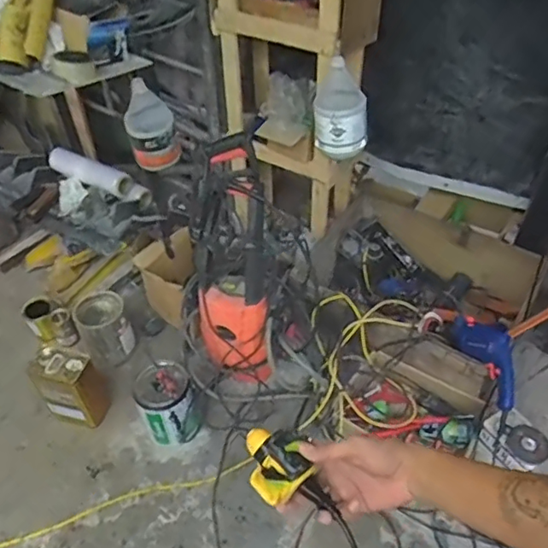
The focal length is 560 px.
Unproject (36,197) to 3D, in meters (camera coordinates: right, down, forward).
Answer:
(-0.848, -0.272, 1.984)

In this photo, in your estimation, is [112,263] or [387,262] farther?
[112,263]

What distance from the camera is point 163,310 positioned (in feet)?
6.525

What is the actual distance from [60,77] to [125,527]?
1.225m

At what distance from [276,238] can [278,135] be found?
1.686ft

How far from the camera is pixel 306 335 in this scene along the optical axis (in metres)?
1.862

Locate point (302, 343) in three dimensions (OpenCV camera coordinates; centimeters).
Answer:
(9.8, 23.8, 190.2)

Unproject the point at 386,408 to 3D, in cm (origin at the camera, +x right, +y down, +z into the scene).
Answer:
(33.1, 39.6, 164.0)

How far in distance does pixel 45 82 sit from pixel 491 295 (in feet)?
5.093

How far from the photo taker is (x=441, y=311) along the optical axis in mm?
1712

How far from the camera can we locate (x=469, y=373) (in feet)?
5.068

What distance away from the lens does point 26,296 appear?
2.167m

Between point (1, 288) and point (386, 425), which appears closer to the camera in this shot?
point (386, 425)

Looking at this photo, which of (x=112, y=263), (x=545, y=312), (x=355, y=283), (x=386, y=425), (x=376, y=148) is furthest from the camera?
(x=112, y=263)

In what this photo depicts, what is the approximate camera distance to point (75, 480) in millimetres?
1611

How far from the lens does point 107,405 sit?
1686 millimetres

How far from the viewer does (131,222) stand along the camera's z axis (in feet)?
6.377

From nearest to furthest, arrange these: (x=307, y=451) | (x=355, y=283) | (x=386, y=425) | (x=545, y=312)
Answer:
(x=307, y=451)
(x=545, y=312)
(x=386, y=425)
(x=355, y=283)

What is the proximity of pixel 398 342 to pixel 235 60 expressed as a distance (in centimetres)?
103.6

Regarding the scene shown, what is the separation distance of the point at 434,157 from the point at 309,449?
1.514 m

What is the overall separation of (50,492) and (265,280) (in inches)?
34.12

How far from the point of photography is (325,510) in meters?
0.593

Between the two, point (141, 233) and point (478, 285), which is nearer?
point (478, 285)
